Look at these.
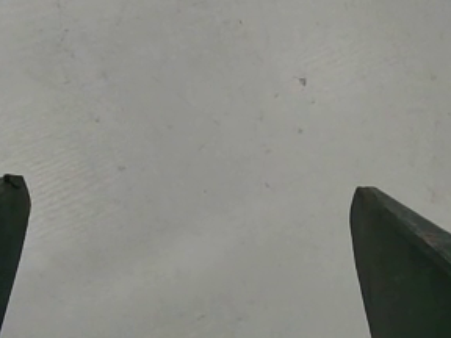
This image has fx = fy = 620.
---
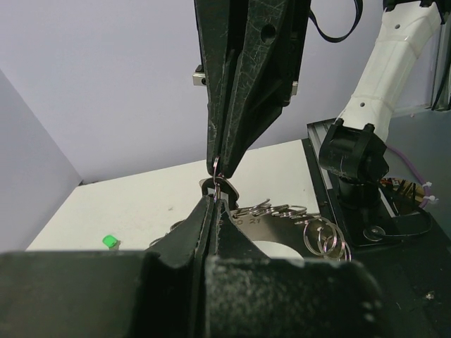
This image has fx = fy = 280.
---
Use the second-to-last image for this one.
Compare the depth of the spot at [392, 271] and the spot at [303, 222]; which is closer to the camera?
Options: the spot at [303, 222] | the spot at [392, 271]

the spot at [392, 271]

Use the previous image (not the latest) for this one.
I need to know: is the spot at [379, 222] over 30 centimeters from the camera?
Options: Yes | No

No

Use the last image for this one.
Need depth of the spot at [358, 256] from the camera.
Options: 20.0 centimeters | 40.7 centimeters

40.7 centimeters

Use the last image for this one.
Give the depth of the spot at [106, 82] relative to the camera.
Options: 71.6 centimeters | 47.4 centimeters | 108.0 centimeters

71.6 centimeters

